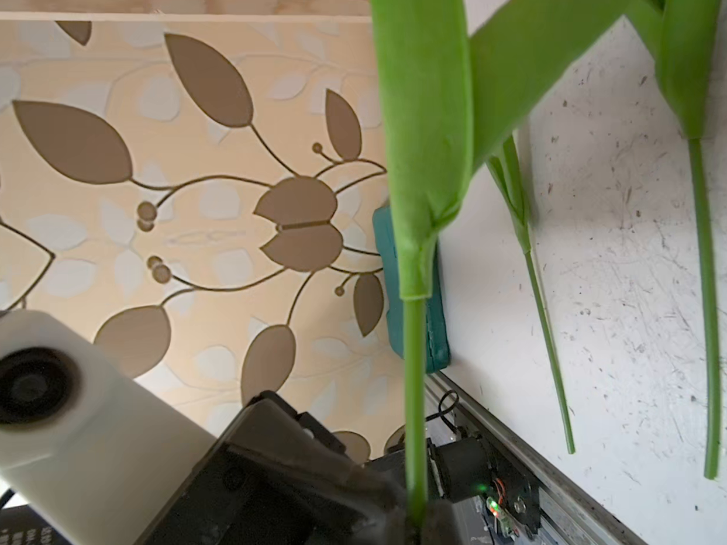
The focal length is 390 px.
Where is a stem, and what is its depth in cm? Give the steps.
Position in the image: (695, 142)
Opposite edges: (698, 139), (715, 477)
Size in the image = √((715 - 698)² + (477 - 139)²) = 338 px
Physical size ≈ 16.2 cm
Distance = focal length · physical size / size in the image = 390 · 16.2 / 338 = 18.7 cm
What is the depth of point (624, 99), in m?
0.222
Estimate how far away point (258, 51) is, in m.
0.629
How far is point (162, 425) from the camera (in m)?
0.146
